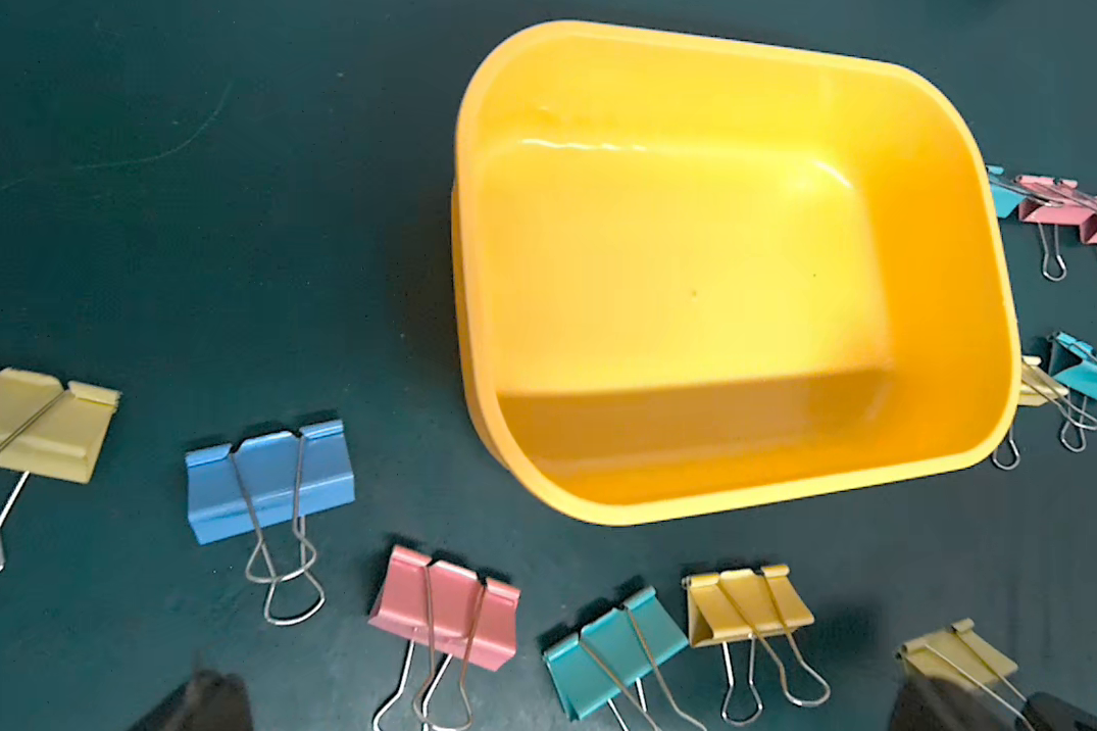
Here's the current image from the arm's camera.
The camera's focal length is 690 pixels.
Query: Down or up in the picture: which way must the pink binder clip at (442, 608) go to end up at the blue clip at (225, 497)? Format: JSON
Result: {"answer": "up"}
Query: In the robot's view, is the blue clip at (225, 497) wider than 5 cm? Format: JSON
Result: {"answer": false}
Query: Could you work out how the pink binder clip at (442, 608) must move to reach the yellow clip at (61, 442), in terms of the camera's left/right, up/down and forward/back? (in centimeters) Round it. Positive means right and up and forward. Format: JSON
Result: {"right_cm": -11, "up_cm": 6, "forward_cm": -4}
